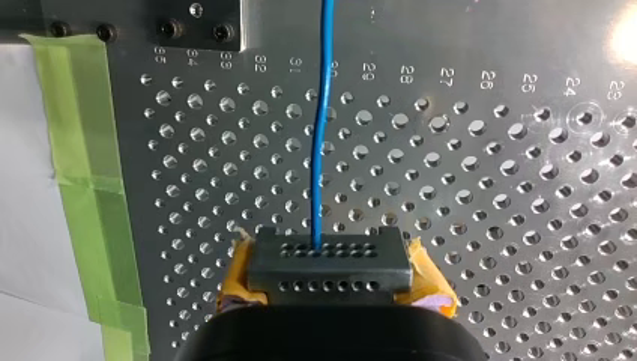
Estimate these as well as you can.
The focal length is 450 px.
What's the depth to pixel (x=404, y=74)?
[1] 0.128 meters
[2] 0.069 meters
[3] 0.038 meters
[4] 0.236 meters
4
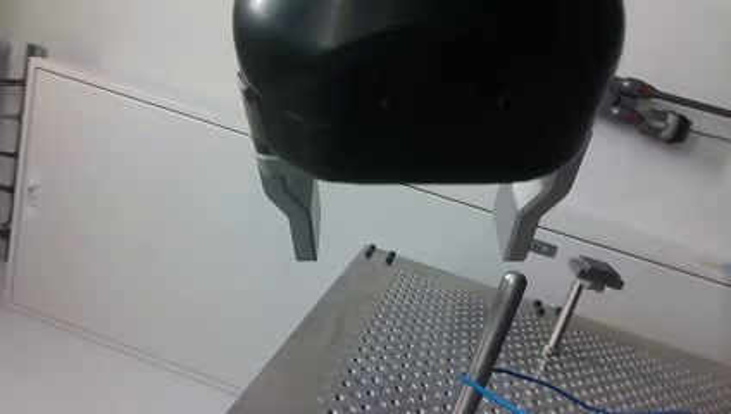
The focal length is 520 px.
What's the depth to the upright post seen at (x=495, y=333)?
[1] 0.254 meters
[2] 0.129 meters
1
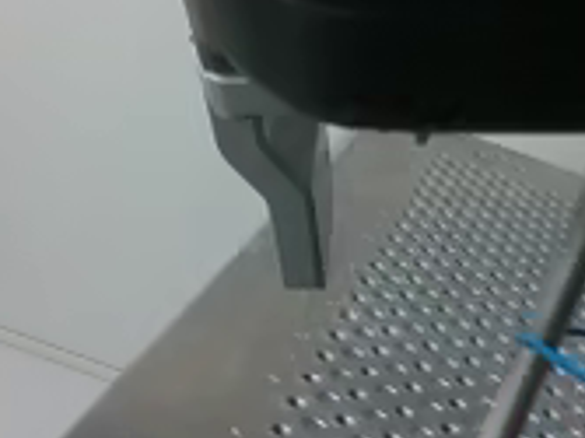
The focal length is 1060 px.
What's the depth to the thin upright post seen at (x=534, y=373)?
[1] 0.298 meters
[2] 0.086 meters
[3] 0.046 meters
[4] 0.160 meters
1
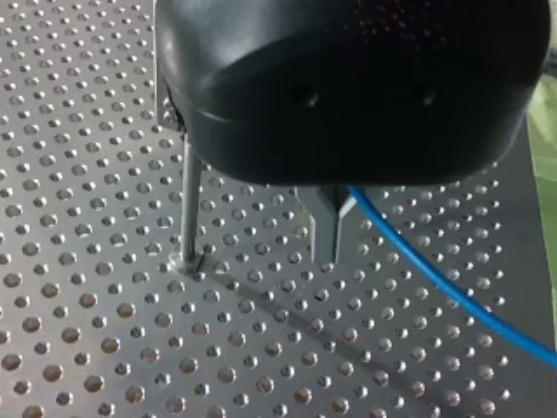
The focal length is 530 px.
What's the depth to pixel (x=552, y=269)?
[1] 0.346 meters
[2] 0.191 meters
1
